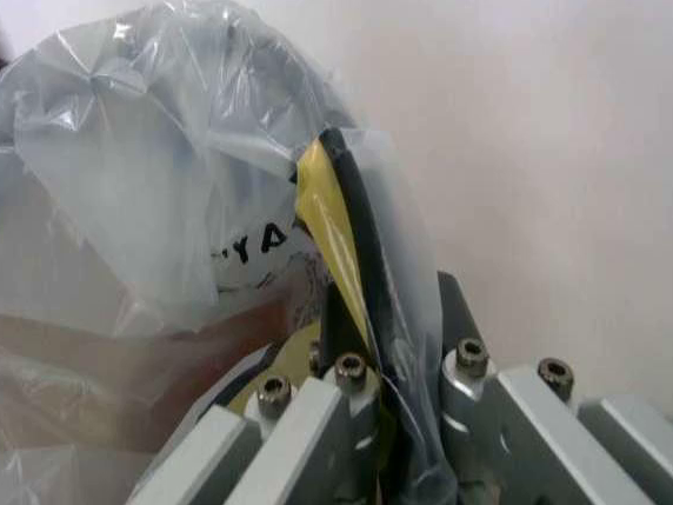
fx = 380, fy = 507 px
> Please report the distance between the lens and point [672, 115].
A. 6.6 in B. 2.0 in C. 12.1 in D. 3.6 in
C.
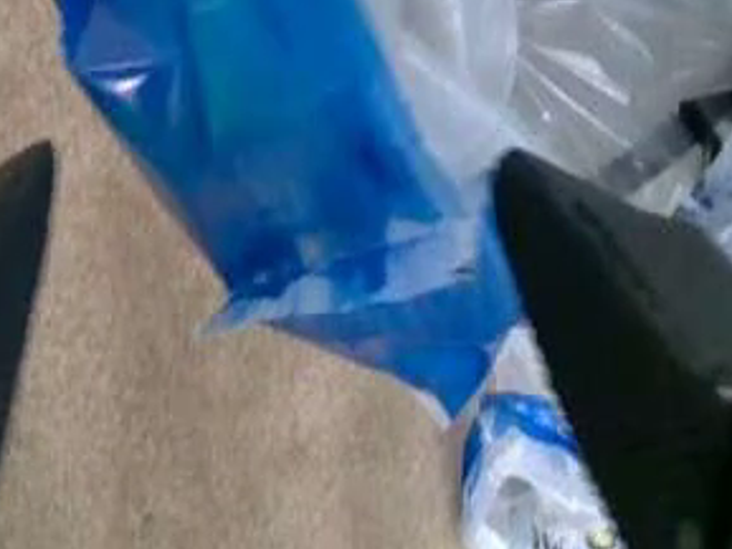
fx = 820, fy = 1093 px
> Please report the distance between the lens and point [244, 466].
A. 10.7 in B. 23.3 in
B.
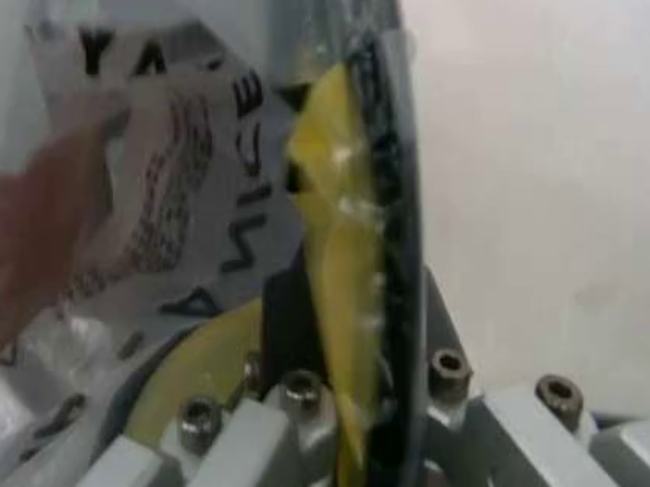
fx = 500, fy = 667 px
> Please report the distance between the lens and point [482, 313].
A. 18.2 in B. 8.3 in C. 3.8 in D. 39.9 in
A.
